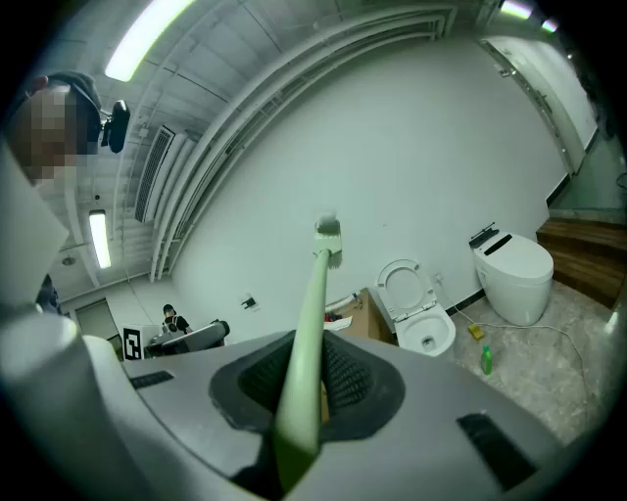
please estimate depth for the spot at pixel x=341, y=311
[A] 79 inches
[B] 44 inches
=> B
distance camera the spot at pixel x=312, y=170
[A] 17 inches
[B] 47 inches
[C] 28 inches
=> B
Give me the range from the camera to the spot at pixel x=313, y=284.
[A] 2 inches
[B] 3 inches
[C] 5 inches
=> C
